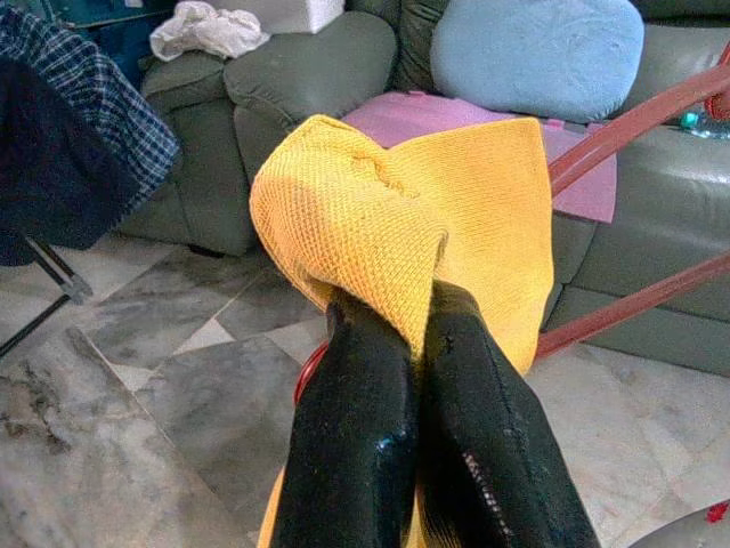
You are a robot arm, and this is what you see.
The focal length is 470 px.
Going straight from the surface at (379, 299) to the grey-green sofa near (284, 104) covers 36.3 in.
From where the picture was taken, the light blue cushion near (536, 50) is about 40.2 in away.
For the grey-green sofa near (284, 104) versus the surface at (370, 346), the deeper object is the grey-green sofa near (284, 104).
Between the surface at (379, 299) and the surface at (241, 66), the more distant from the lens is the surface at (241, 66).
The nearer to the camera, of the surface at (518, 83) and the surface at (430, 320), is the surface at (430, 320).
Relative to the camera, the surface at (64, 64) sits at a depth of 25.9 in.
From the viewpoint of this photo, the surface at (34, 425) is 36.6 in away.
